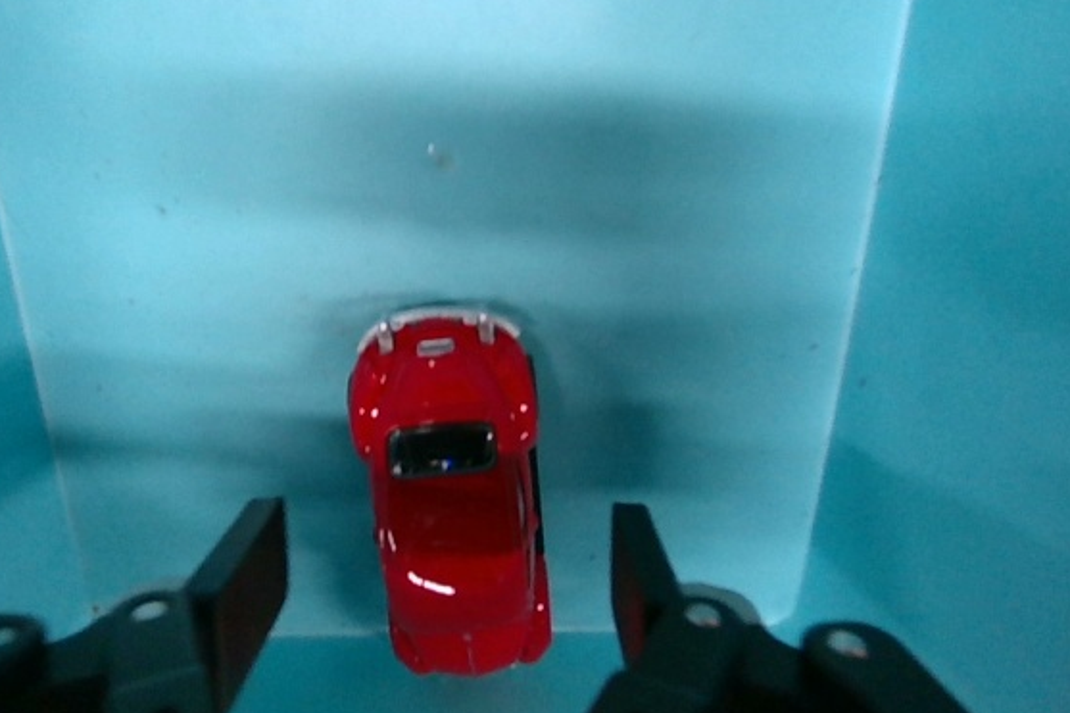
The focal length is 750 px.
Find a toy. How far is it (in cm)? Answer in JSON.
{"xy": [452, 504], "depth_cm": 17.7}
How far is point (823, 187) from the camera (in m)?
0.189
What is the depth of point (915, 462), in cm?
17.5
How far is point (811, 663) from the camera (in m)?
0.101
